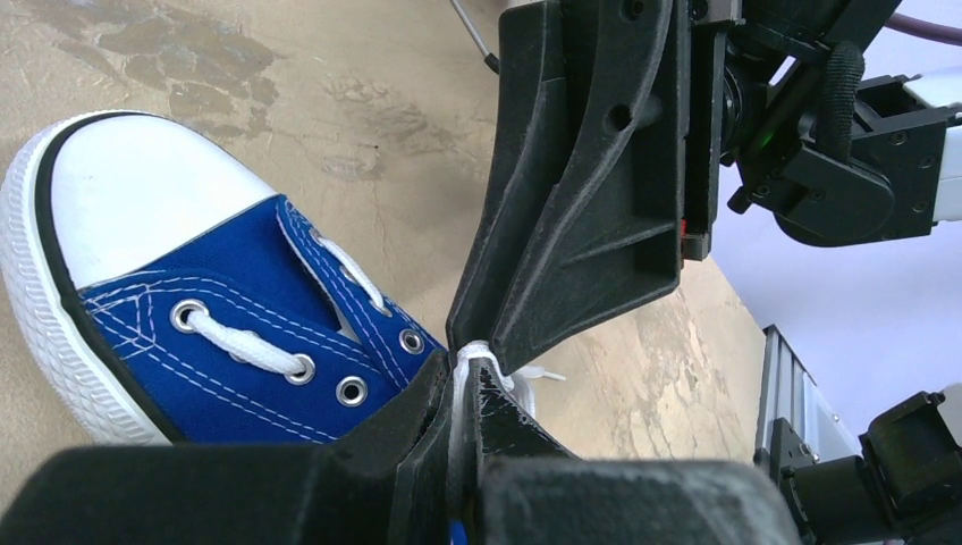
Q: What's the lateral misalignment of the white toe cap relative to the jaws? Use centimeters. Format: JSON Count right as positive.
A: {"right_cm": -9.3}
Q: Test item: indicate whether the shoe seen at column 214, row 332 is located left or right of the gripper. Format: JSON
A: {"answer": "left"}
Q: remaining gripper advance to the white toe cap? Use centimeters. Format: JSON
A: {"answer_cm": 3.5}
